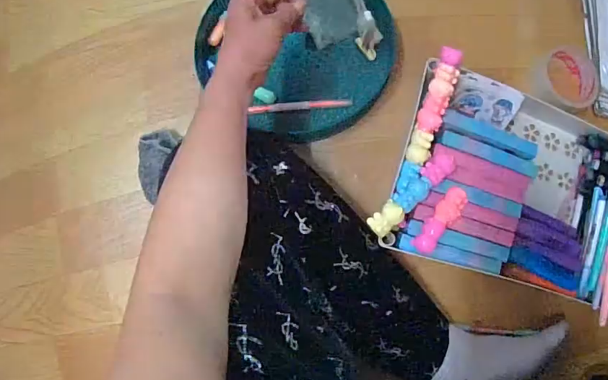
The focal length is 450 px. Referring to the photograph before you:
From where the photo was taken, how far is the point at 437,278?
0.530m

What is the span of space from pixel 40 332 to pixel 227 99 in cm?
46.9

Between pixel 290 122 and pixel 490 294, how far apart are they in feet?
1.108

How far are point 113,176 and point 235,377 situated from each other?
0.359m

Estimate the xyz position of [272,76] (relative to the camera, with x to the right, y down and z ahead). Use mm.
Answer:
(-42, -144, 550)

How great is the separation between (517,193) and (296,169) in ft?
0.889

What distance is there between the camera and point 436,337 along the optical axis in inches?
18.49

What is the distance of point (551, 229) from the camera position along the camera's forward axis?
0.479 meters

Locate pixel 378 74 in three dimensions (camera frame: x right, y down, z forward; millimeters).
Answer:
(89, -149, 547)

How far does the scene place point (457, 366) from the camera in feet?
1.519

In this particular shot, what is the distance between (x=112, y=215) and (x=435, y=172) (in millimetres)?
425

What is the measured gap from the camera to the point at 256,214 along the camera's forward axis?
1.290 feet

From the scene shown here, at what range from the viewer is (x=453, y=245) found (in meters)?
0.463

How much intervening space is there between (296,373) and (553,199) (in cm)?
40.6

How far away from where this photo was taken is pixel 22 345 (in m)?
0.567

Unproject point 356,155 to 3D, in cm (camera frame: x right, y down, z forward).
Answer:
(6.3, -4.3, 54.8)

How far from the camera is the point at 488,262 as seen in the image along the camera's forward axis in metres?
0.465

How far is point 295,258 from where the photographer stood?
40.6 centimetres
